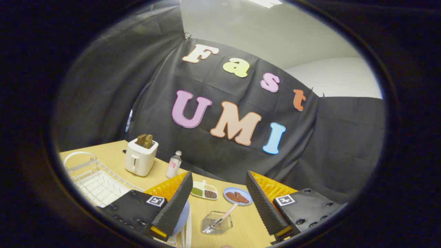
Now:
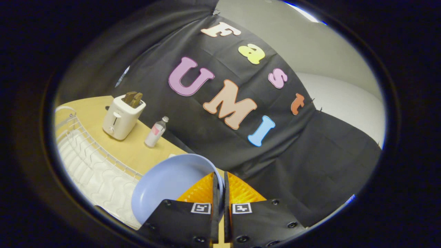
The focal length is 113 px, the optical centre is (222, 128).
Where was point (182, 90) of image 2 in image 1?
[187, 123]
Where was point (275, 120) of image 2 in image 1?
[284, 123]
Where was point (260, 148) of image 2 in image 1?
[279, 155]
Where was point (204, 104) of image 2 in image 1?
[211, 131]
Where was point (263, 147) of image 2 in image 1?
[281, 152]
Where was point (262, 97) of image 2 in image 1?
[262, 107]
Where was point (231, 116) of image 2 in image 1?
[240, 135]
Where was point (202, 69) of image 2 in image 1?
[198, 99]
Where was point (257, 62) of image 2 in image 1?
[245, 74]
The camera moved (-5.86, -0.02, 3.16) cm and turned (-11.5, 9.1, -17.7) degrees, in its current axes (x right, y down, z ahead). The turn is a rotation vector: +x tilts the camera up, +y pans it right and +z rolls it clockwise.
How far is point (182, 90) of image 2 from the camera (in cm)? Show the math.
Same point in image 1: (187, 123)
Lens distortion: too large to triangulate
Estimated depth ≈ 77.1 cm
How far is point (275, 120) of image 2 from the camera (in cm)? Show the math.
Same point in image 1: (284, 123)
Lens distortion: too large to triangulate
Estimated depth ≈ 100.1 cm
